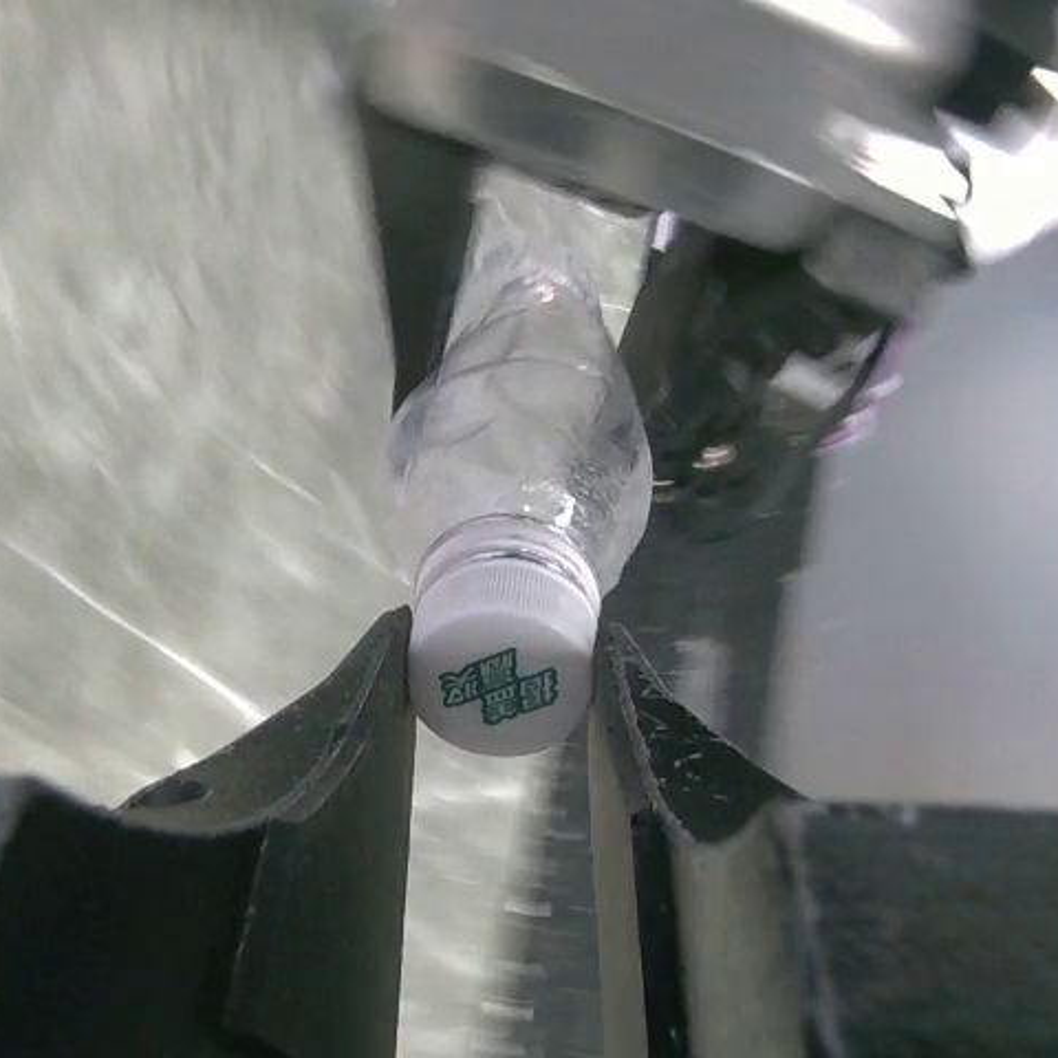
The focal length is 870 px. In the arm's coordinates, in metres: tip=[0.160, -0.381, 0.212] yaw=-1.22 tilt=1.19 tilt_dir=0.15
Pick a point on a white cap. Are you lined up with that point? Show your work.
White cap: pixel (503, 600)
Spot straight below the gripper: (514, 637)
Error right in the image ≈ -0.011 m
Error up in the image ≈ 0.003 m
Image right, in the arm's axes = (cos(yaw), sin(yaw)) = (cos(-1.22), sin(-1.22)) = (0.344, -0.939)
Image up, in the arm's axes = (-sin(yaw), cos(yaw)) = (0.939, 0.344)
Move = error right · image right + error up · image up = -0.011 · (0.344, -0.939) + 0.003 · (0.939, 0.344) = (-0.001, 0.011) m
Goal = tip + move = (0.160, -0.381) + (-0.001, 0.011) = (0.159, -0.370) m
Distance to move = √((-0.001)² + 0.011²) = 0.011 m
Lined up (within 0.02 m)? 0.011 < 0.02, so yes
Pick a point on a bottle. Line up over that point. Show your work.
Bottle: pixel (519, 450)
Spot straight below the gripper: (514, 637)
Error right in the image ≈ 0.001 m
Error up in the image ≈ 0.035 m
Image right, in the arm's axes = (cos(yaw), sin(yaw)) = (cos(-1.22), sin(-1.22)) = (0.344, -0.939)
Image up, in the arm's axes = (-sin(yaw), cos(yaw)) = (0.939, 0.344)
Move = error right · image right + error up · image up = 0.001 · (0.344, -0.939) + 0.035 · (0.939, 0.344) = (0.033, 0.011) m
Goal = tip + move = (0.160, -0.381) + (0.033, 0.011) = (0.193, -0.370) m
Distance to move = √(0.033² + 0.011²) = 0.035 m
Lined up before the move (within 0.02 m)? 0.035 ≥ 0.02, so no
